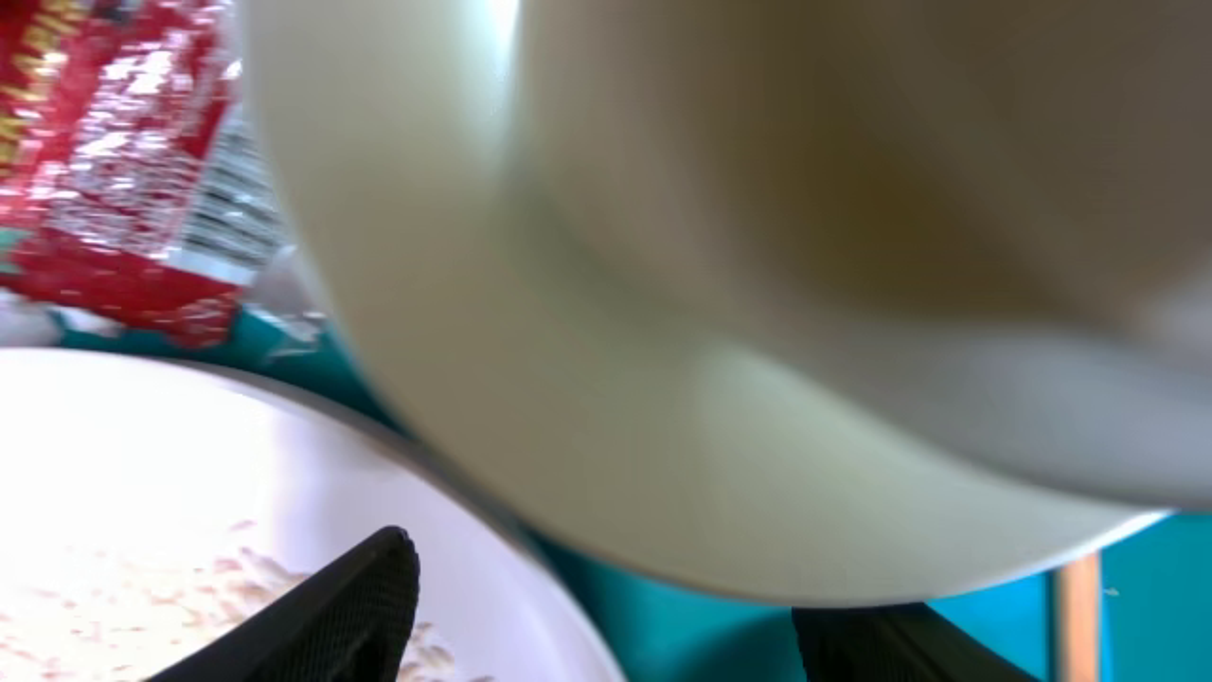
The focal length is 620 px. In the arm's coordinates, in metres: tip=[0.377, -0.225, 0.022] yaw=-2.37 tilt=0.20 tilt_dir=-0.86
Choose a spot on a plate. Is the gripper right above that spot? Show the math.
Plate: pixel (161, 453)
Where the gripper would land: (601, 492)
Offset right in the picture ≈ -0.081 m
Offset up in the picture ≈ 0.008 m
Picture right, in the arm's axes = (cos(yaw), sin(yaw)) = (cos(-2.37), sin(-2.37)) = (-0.717, -0.697)
Picture up, in the arm's axes = (-sin(yaw), cos(yaw)) = (0.697, -0.717)
Move = offset right × picture right + offset up × picture up = -0.081 × (-0.717, -0.697) + 0.008 × (0.697, -0.717) = (0.064, 0.051) m
Goal = tip + move = (0.377, -0.225) + (0.064, 0.051) = (0.441, -0.174) m
Length of the move = √(0.064² + 0.051²) = 0.082 m
Lined up (within 0.02 m)? 0.082 ≥ 0.02, so no
